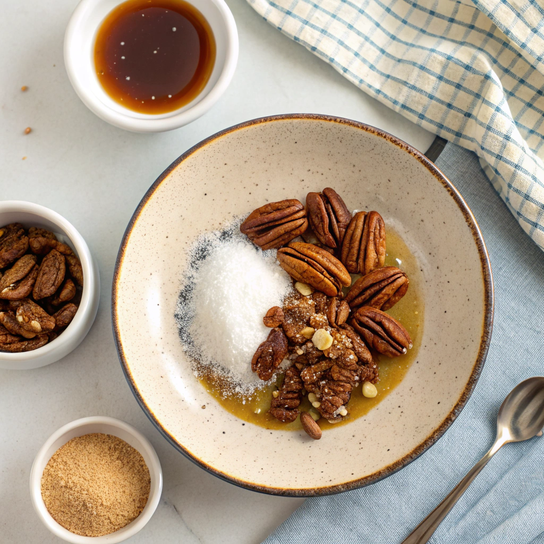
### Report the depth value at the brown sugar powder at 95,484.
approx. 33.6 centimeters

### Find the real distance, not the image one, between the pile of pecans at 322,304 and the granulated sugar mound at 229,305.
approx. 4.6 centimeters

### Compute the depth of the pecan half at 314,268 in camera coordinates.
approx. 33.8 centimeters

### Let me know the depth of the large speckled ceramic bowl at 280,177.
approx. 36.2 centimeters

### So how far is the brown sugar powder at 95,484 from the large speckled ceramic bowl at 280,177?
approx. 17.5 centimeters

